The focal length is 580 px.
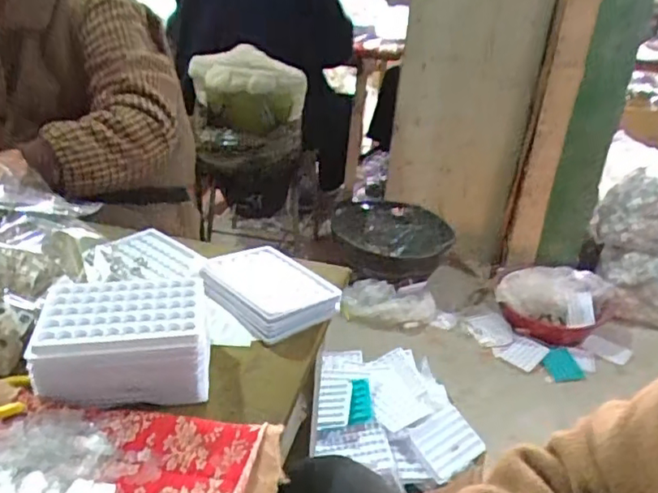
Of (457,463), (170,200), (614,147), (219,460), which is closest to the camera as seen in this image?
(219,460)

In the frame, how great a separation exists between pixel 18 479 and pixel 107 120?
53.1cm

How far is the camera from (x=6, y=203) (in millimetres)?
536

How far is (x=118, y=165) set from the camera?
0.787m

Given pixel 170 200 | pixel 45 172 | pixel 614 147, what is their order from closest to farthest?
pixel 45 172 < pixel 170 200 < pixel 614 147

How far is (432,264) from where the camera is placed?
191.4 cm

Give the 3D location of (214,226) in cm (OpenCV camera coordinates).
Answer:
(-41.6, -7.2, 212.1)

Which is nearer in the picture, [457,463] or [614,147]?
[457,463]

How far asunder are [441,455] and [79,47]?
83.5 cm

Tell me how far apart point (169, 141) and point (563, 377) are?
4.166 ft

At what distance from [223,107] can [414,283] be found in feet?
2.620

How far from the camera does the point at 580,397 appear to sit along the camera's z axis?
1609 millimetres

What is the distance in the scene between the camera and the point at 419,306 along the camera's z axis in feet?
6.018

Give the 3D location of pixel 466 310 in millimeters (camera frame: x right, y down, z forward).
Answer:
(437, 205, 1849)

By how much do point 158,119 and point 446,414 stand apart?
671 millimetres

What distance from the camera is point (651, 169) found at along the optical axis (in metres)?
1.778

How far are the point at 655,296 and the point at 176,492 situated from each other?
68.77 inches

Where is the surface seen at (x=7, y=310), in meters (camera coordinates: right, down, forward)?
(-0.266, 0.053, 0.483)

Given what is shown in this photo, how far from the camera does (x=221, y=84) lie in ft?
5.309

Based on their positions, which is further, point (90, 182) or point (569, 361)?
point (569, 361)

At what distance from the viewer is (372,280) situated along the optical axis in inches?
69.77

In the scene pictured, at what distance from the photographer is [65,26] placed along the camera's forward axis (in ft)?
2.666

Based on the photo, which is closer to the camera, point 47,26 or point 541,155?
point 47,26
